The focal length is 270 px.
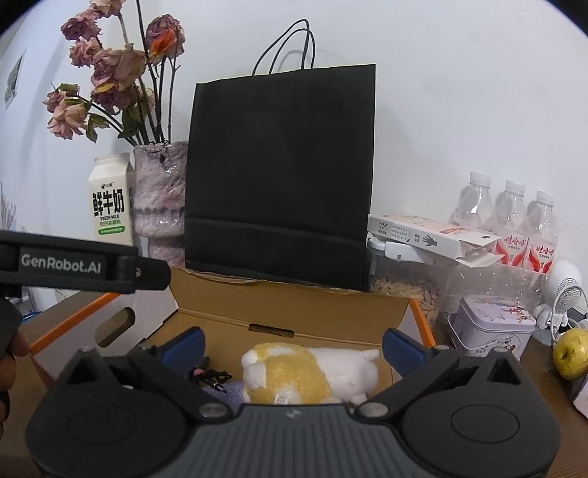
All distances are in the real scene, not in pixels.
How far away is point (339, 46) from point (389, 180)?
23.5 centimetres

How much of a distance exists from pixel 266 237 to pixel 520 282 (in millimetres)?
378

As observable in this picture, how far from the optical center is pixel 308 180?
302 millimetres

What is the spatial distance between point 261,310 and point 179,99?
0.44m

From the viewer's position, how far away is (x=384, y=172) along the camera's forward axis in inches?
14.86

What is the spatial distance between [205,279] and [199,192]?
0.397 feet

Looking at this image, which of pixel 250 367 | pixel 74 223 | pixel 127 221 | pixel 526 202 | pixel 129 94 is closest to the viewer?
pixel 250 367

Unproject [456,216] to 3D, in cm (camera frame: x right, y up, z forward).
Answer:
(23.3, 7.1, 34.2)

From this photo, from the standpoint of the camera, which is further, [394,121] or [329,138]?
[394,121]

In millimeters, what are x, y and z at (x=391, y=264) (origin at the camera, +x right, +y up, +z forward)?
(116, 1, 316)

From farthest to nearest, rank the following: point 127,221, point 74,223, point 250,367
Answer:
point 74,223, point 127,221, point 250,367

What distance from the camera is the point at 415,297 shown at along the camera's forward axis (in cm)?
31.2

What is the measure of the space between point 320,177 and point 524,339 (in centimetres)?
33.3

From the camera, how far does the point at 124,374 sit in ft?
0.24

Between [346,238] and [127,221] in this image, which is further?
[127,221]

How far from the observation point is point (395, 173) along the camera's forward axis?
0.37 meters

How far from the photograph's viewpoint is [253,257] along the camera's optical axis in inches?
14.05

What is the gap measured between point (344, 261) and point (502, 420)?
0.28m

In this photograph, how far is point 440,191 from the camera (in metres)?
0.36

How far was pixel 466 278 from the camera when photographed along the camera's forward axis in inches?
12.89

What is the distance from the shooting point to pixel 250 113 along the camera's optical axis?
0.30 meters

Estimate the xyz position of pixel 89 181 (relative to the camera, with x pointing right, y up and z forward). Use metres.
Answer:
(-0.340, 0.138, 0.340)
